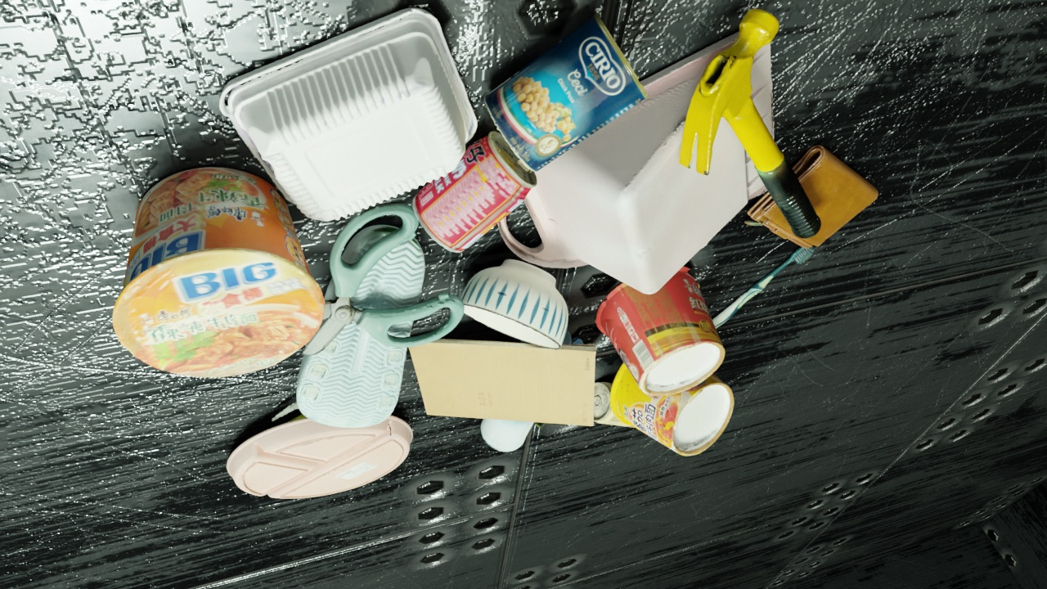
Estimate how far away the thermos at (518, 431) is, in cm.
94.4
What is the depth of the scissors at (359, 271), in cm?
67.8
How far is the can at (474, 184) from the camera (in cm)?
65.4
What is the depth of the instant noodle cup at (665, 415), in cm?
99.6
